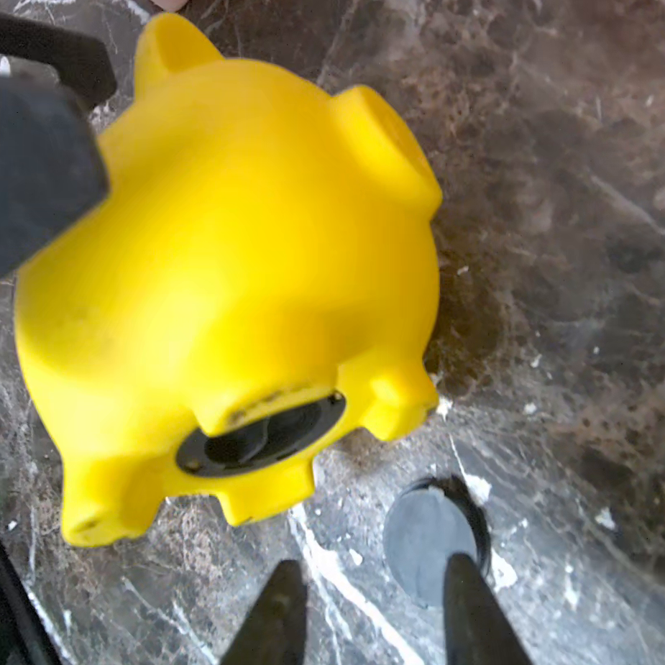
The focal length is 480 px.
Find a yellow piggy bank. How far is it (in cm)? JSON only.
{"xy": [225, 314], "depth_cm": 8.6}
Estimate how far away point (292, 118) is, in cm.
9.9
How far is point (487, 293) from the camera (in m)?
0.158
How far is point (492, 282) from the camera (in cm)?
15.8
